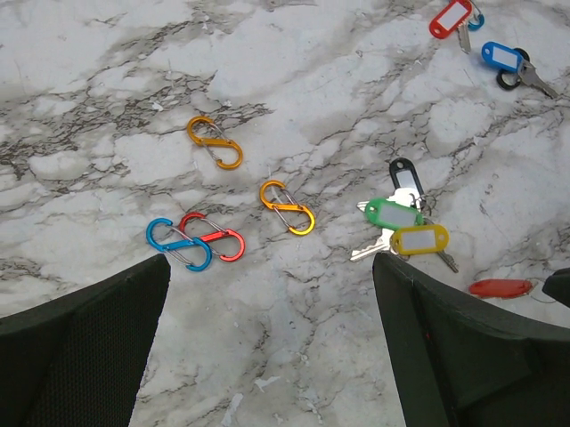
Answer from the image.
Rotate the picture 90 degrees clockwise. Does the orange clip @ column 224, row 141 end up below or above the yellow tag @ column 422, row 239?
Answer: above
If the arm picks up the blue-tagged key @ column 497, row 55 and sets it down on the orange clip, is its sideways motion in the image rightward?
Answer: no
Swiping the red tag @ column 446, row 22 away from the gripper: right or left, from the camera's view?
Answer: right
